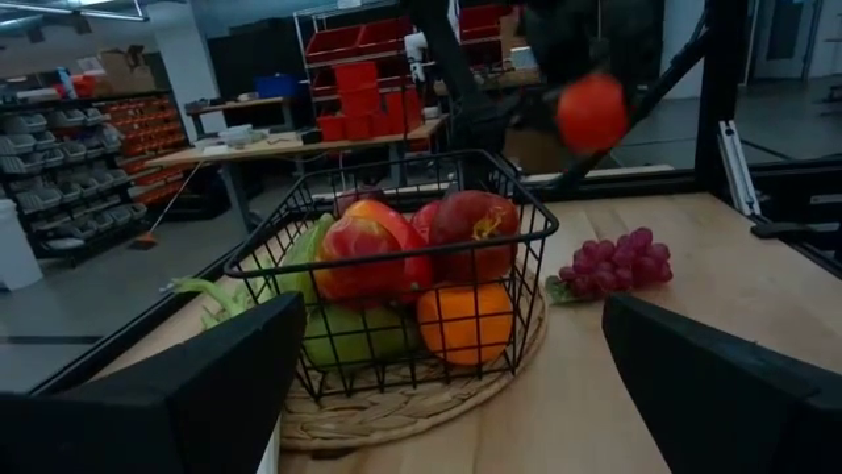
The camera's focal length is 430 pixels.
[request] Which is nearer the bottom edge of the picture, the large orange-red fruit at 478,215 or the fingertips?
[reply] the fingertips
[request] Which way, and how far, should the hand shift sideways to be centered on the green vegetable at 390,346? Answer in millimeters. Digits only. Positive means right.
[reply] -37
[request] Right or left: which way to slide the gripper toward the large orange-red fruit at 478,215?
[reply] right
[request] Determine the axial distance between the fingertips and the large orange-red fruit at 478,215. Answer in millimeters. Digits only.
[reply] 220
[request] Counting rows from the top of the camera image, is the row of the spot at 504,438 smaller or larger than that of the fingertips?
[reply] larger
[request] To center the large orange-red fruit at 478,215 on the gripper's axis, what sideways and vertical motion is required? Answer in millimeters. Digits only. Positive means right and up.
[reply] [31, -38]
